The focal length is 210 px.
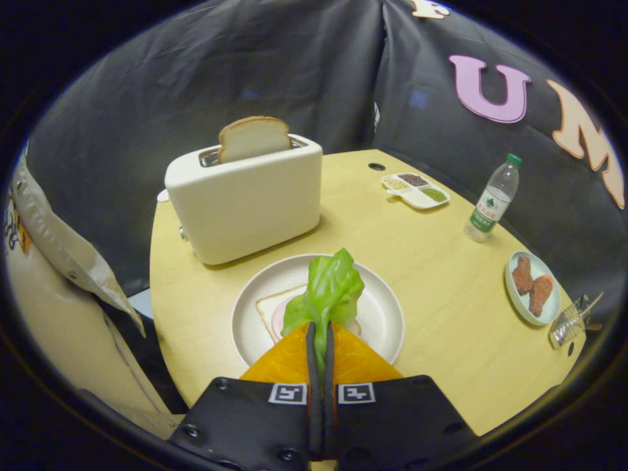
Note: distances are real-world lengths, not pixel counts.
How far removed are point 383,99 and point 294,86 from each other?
14.12 inches

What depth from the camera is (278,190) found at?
0.273 meters

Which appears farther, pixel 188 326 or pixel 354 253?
pixel 354 253

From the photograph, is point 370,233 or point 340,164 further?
point 340,164

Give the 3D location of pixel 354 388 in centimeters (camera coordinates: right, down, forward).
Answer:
(1.5, 6.6, 6.0)

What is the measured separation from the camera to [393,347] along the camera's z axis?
0.667 ft

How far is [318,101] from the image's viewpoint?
0.703 meters

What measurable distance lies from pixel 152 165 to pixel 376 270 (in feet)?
2.747

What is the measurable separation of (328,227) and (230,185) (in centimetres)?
21.7

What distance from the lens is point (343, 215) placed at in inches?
16.92

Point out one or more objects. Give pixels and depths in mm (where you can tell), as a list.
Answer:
- small divided tray (417, 190): 482 mm
- wire utensil (570, 322)
- leafy greens (328, 291)
- round white plate (381, 314): 246 mm
- white toaster (246, 199): 257 mm
- water bottle (492, 199)

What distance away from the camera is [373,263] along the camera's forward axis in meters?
0.339

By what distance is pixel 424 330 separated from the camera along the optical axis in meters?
0.243

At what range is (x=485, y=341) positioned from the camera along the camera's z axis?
207 mm

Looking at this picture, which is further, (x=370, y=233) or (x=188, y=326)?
(x=370, y=233)

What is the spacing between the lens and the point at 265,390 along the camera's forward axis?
0.060 meters

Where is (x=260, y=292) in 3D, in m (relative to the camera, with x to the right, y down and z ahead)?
(-0.069, 0.081, 0.256)

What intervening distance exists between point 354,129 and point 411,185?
478mm
